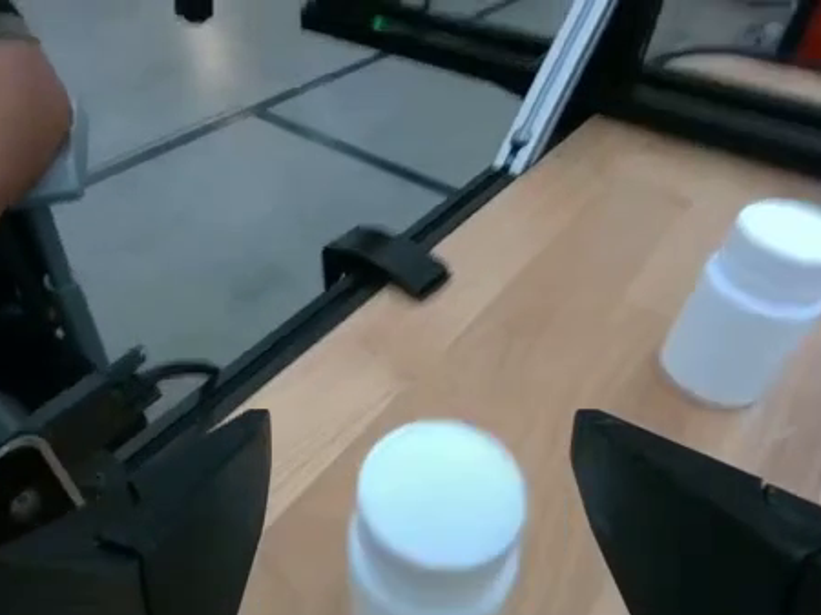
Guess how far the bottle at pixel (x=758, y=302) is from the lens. As far as I can tell, the bottle at pixel (x=758, y=302) is 19.7 cm from the camera.
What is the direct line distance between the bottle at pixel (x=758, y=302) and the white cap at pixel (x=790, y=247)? A straight line from the bottle at pixel (x=758, y=302) to the white cap at pixel (x=790, y=247) would be 2.0 cm long.
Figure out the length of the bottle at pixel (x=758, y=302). From one end to the other, the bottle at pixel (x=758, y=302) is roughly 7.8 cm.
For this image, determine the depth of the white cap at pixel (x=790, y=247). From the lens, the white cap at pixel (x=790, y=247) is about 18.7 cm away.
